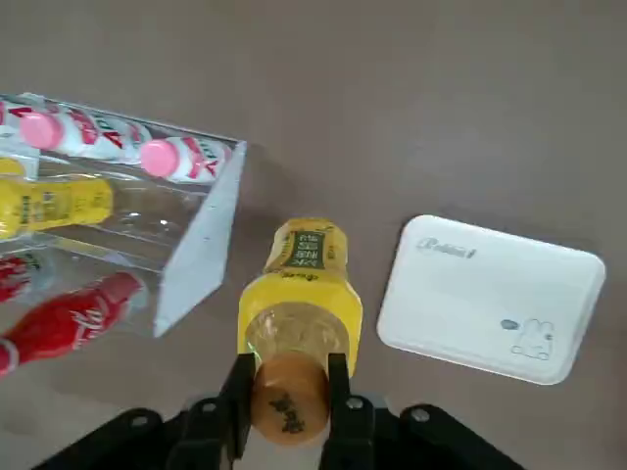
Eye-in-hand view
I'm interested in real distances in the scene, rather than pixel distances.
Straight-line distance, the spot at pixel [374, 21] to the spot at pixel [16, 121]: 50.9 cm.
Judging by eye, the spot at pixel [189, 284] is 48.5 cm from the camera.
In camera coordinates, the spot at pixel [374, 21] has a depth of 54.4 cm.
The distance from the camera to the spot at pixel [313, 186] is 59.2 cm.
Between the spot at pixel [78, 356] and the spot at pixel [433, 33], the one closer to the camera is the spot at pixel [433, 33].
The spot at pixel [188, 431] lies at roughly 9.7 cm from the camera.
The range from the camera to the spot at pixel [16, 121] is 49.8 cm.
